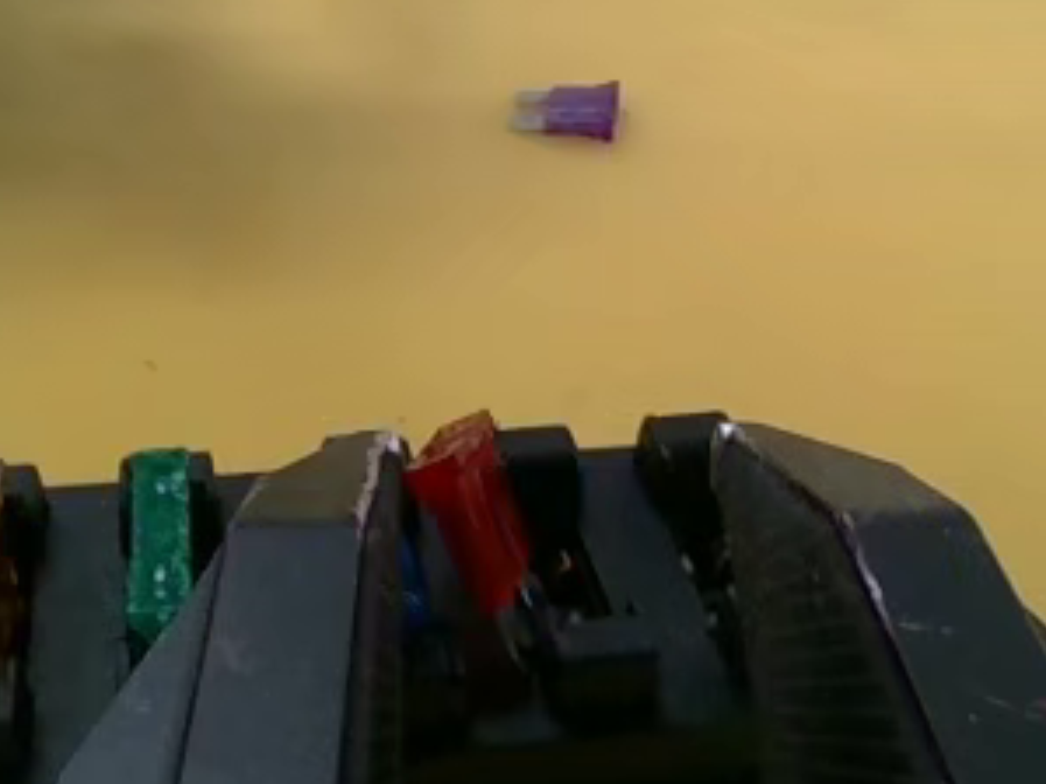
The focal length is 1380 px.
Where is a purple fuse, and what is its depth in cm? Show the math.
Position in the image: (568, 110)
Endpoints: (512, 112), (620, 112)
Apparent size = 620 - 512 = 108 px
Real size ≈ 1.9 cm
Distance = focal length × real size / apparent size = 1380 × 1.9 / 108 = 24.3 cm
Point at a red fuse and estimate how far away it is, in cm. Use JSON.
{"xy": [470, 519], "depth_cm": 10.7}
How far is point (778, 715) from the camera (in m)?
0.090
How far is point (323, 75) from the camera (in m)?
0.244
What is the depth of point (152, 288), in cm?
18.5
